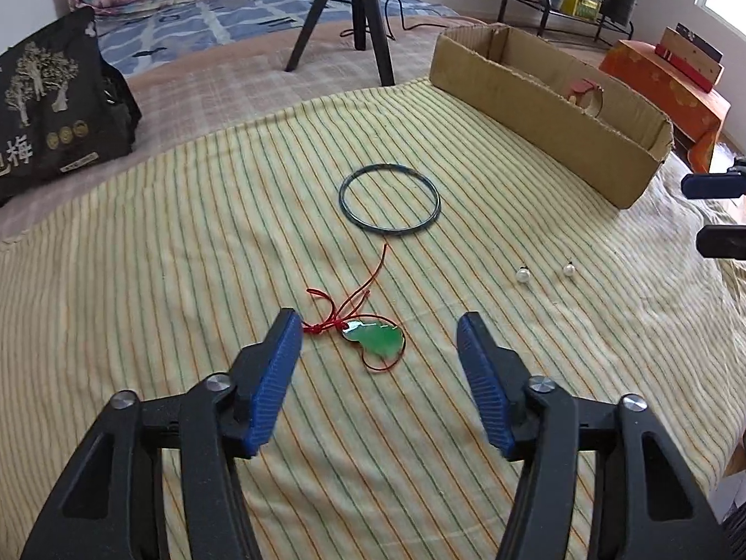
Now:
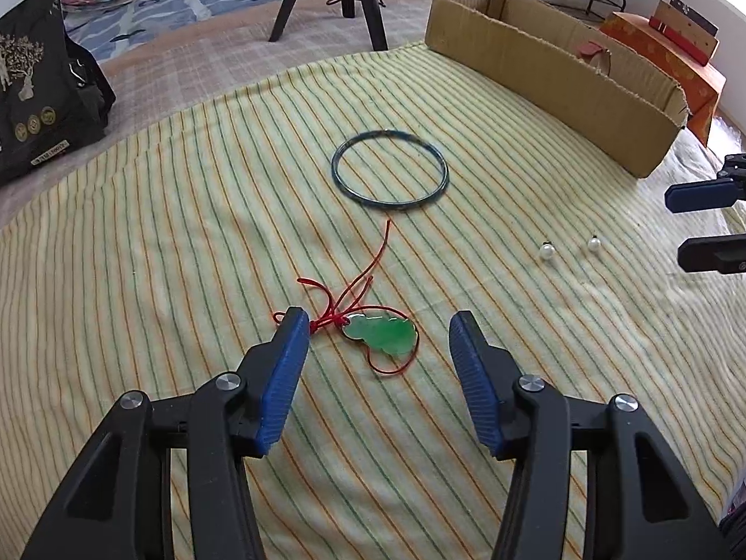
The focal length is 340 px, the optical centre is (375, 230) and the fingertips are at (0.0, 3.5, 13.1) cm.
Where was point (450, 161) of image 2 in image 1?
[442, 193]
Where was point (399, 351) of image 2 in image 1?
[387, 352]
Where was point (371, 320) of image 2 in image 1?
[366, 326]
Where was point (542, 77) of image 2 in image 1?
[533, 116]
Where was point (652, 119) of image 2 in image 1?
[633, 155]
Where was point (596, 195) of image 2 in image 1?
[576, 225]
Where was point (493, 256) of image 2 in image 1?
[474, 278]
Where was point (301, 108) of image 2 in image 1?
[314, 140]
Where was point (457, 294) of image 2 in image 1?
[440, 308]
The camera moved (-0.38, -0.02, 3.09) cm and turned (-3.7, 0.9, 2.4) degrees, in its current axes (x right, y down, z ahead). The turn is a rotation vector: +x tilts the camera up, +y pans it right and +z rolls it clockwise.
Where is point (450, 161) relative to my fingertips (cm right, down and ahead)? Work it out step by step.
Match in image 1: (442, 193)
Lens distortion: small
Without the rotation = (442, 193) rotated by (3.7, -0.9, -2.4) degrees = (435, 168)
Parallax in x = 435 − 450 = -15 px
Pixels from centre = 435 − 375 = 60 px
Depth = (focal length × move right − pixels from centre × move ahead) / parallax = (340 × (-0.38) − 60 × 3.09) / (-15) = (-129.2 − 185.4) / (-15) = -314.6 / (-15) = 21.0 cm
Right of the camera ≈ 4.8 cm
Down from the camera ≈ -4.4 cm
From the fingertips = (right, down, depth) − fingertips = (4.8, -4.4, 21.0) − (0.0, 3.5, 13.1) = (4.8, -7.9, 7.9) cm
Between the fingers? no
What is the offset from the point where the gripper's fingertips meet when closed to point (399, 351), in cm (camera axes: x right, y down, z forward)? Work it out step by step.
Match in image 1: (387, 352)
Lens distortion: small
Without the rotation = (387, 352) rotated by (3.7, -0.9, -2.4) degrees = (386, 327)
Parallax in y = 327 − 351 = -24 px
Pixels from centre = 327 − 230 = 97 px
Depth = (focal length × move down − pixels from centre × move ahead) / parallax = (340 × (-0.02) − 97 × 3.09) / (-24) = (-6.8 − 299.73) / (-24) = -306.53 / (-24) = 12.8 cm
Right of the camera = (x − centre x) × depth / focal length = (399 − 375) × 12.8 / 340 = 0.9 cm
Down from the camera = (y − centre y) × depth / focal length = (351 − 230) × 12.8 / 340 = 4.6 cm
From the fingertips = (right, down, depth) − fingertips = (0.9, 4.6, 12.8) − (0.0, 3.5, 13.1) = (0.9, 1.1, -0.3) cm
Between the fingers? maybe
